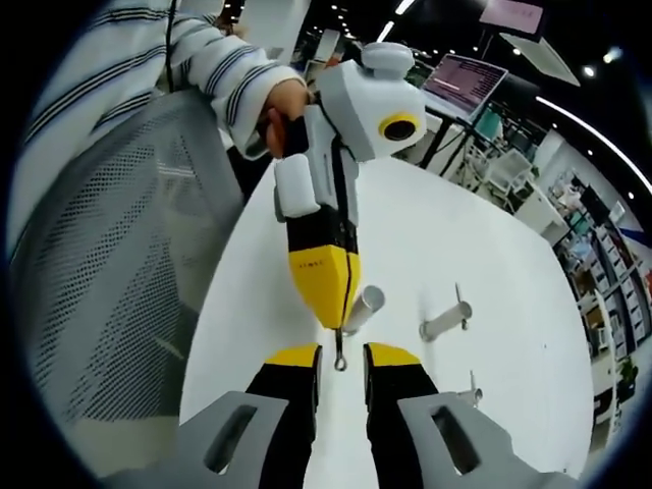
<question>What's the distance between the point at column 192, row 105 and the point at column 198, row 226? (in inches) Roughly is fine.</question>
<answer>It's about 5 inches.</answer>
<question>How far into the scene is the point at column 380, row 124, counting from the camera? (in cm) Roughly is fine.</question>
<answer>12 centimetres.</answer>
